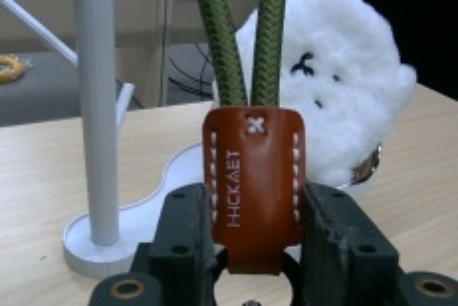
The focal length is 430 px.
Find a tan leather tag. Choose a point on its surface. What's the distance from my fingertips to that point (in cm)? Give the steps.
Where the fingertips would meet: pixel (256, 217), depth ≈ 11.4 cm
Tan leather tag: pixel (252, 134), depth ≈ 8.4 cm
Ahead = object depth - fingertip depth = 8.4 - 11.4 = -3.0 cm
Right of the fingertips ≈ -0.3 cm
Down from the fingertips ≈ -1.8 cm
Total distance = √(ahead² + right² + down²) = √((-3.0)² + (-0.3)² + (-1.8)²) = 3.5 cm
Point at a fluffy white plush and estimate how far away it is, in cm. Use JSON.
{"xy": [347, 84], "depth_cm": 31.6}
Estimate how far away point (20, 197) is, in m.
0.354
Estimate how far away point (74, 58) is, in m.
0.236
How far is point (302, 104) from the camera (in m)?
0.301
